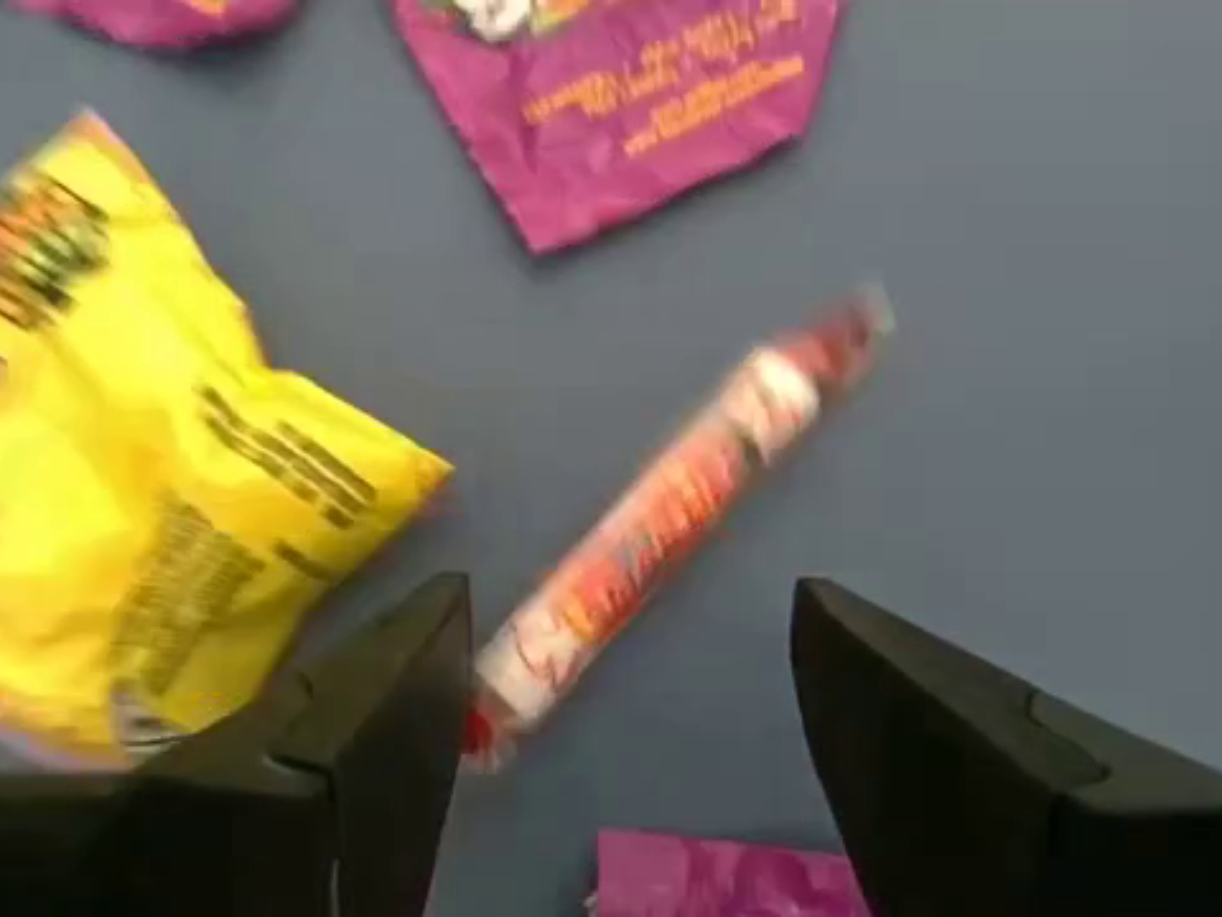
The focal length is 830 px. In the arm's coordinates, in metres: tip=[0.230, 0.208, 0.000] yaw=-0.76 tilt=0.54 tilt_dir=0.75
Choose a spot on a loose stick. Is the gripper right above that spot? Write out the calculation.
Loose stick: at (673, 510)
Spot straight below the gripper: (638, 603)
Offset right in the picture ≈ 0.005 m
Offset up in the picture ≈ 0.013 m
Picture right, in the arm's axes = (cos(yaw), sin(yaw)) = (cos(-0.76), sin(-0.76)) = (0.725, -0.689)
Picture up, in the arm's axes = (-sin(yaw), cos(yaw)) = (0.689, 0.725)
Move = offset right × picture right + offset up × picture up = 0.005 × (0.725, -0.689) + 0.013 × (0.689, 0.725) = (0.013, 0.006) m
Target = tip + move = (0.230, 0.208) + (0.013, 0.006) = (0.243, 0.214) m
Length of the move = √(0.013² + 0.006²) = 0.014 m
Lined up (within 0.02 m)? 0.014 < 0.02, so yes
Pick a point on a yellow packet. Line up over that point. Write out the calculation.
Yellow packet: at (75, 485)
Spot straight below the gripper: (638, 603)
Offset right in the picture ≈ -0.073 m
Offset up in the picture ≈ 0.014 m
Picture right, in the arm's axes = (cos(yaw), sin(yaw)) = (cos(-0.76), sin(-0.76)) = (0.725, -0.689)
Picture up, in the arm's axes = (-sin(yaw), cos(yaw)) = (0.689, 0.725)
Move = offset right × picture right + offset up × picture up = -0.073 × (0.725, -0.689) + 0.014 × (0.689, 0.725) = (-0.043, 0.060) m
Target = tip + move = (0.230, 0.208) + (-0.043, 0.060) = (0.187, 0.268) m
Length of the move = √((-0.043)² + 0.060²) = 0.074 m
Already lined up (within 0.02 m)? 0.074 ≥ 0.02, so no
